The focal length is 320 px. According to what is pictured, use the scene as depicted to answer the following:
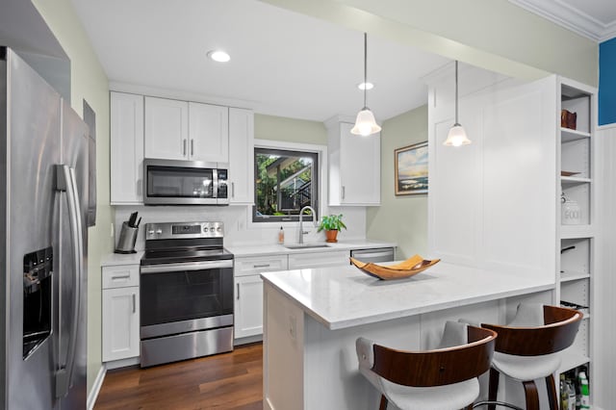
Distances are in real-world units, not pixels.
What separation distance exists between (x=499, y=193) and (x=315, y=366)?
1651mm

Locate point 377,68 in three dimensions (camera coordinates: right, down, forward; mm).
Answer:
(556, -1086, 2572)

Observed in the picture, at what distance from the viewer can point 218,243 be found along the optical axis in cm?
349

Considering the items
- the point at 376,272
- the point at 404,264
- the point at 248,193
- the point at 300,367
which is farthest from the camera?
the point at 248,193

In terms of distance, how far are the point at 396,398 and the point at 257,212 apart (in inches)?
115

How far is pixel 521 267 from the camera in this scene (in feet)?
6.72

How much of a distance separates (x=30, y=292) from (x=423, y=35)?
1.75m

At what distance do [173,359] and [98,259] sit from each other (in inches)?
41.8

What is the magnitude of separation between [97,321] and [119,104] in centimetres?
185

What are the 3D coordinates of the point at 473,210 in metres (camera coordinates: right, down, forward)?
(1.20, 0.04, 2.34)

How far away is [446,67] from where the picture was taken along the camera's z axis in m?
2.49

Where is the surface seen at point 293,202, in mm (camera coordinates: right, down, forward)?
(-192, -31, 4152)

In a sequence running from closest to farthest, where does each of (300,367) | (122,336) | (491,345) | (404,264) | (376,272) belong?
(491,345), (300,367), (376,272), (404,264), (122,336)

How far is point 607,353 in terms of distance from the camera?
205 cm

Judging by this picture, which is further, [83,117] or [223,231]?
[223,231]

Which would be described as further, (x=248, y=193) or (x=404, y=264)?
(x=248, y=193)

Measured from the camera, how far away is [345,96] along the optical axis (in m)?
3.25

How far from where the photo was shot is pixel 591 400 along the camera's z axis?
208cm

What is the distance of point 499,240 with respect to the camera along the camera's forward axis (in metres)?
2.17

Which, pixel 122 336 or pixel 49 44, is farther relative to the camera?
pixel 122 336

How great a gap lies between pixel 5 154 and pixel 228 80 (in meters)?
2.30

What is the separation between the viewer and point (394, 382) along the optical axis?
1153mm

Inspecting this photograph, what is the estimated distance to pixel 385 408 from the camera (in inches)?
52.4
